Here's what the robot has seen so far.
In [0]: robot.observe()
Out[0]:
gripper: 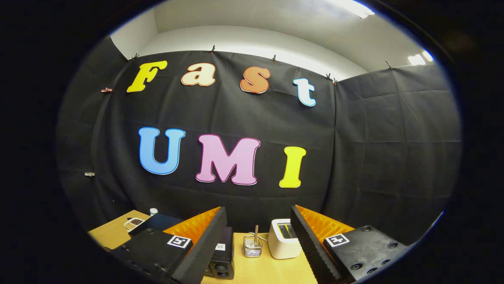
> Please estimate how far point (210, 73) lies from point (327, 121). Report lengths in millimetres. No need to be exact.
I get 980 mm.
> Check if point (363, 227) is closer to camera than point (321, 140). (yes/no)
yes
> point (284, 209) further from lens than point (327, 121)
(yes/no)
no
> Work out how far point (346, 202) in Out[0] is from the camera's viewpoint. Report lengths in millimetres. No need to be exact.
Maybe 752 mm.
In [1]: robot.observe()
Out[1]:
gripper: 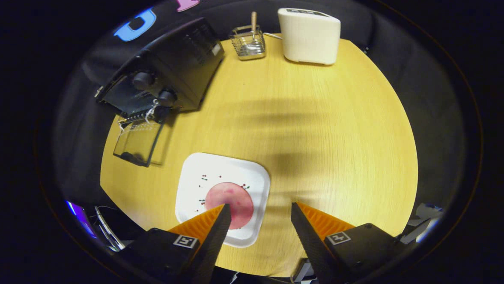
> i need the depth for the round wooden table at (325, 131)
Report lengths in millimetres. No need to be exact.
The camera is 203 mm from the round wooden table at (325, 131).
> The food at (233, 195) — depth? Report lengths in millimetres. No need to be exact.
Maybe 209 mm.
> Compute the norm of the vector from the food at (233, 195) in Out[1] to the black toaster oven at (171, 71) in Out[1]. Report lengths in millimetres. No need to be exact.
254 mm or so.
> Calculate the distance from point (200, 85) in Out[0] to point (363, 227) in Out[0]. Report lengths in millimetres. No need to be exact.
Looks like 1001 mm.
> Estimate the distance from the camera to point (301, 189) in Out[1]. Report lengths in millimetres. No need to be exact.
Somewhere near 187 mm.
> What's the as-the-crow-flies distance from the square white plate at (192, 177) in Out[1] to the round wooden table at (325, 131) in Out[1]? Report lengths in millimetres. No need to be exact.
I'd say 256 mm.
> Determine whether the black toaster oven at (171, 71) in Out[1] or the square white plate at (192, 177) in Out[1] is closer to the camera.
Looks like the black toaster oven.
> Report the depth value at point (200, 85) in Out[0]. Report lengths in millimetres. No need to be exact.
The camera is 818 mm from point (200, 85) in Out[0].
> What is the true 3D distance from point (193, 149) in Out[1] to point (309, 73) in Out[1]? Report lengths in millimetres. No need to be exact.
approx 301 mm
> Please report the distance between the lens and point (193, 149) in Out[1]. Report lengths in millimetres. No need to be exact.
I'd say 265 mm.
